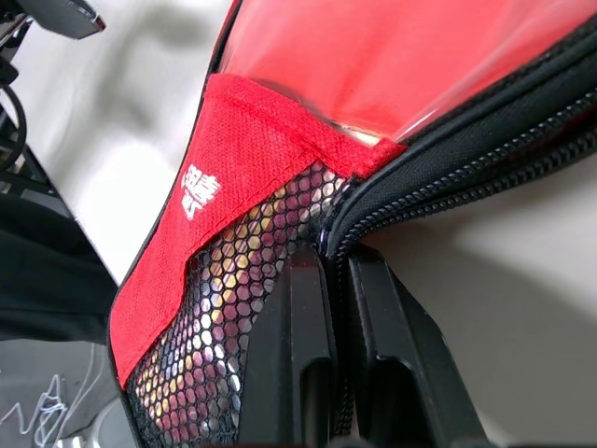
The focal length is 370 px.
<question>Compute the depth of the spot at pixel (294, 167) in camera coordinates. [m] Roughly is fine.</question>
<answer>0.10</answer>
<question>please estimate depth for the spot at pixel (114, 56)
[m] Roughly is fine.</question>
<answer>0.27</answer>
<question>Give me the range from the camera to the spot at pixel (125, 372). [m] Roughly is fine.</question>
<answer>0.13</answer>
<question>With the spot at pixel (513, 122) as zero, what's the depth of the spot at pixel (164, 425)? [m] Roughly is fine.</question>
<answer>0.05</answer>
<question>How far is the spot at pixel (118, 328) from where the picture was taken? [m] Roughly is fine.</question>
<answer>0.14</answer>
